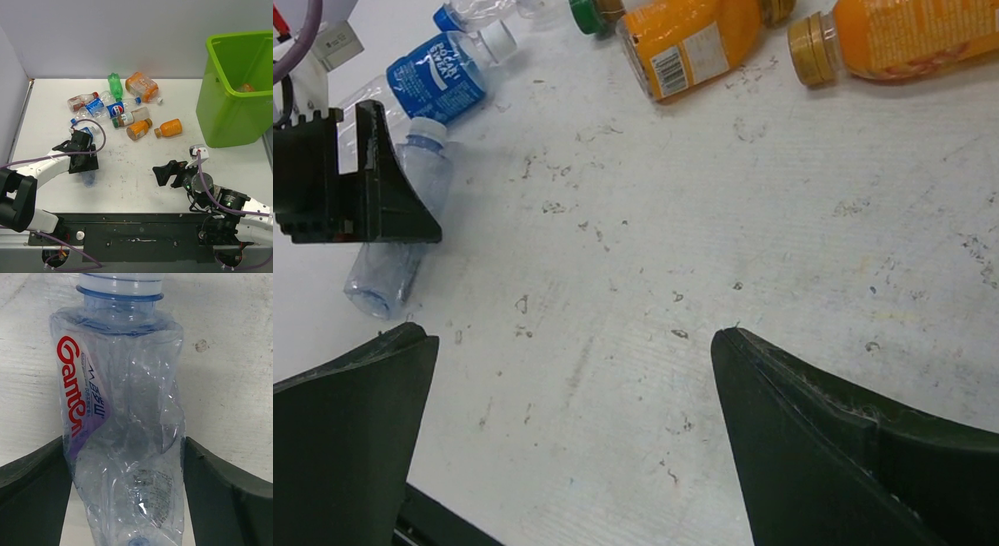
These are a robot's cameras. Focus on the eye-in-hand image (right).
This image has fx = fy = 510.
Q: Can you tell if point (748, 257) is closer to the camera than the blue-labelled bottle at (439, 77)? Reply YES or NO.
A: YES
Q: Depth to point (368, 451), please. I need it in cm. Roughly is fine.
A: It's 10 cm away.
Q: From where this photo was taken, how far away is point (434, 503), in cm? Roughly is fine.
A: Close to 34 cm.
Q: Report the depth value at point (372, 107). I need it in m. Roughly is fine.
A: Somewhere near 0.34 m.
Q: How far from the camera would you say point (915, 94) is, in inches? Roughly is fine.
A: Roughly 13 in.
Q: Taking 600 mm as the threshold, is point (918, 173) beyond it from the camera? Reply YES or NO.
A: NO
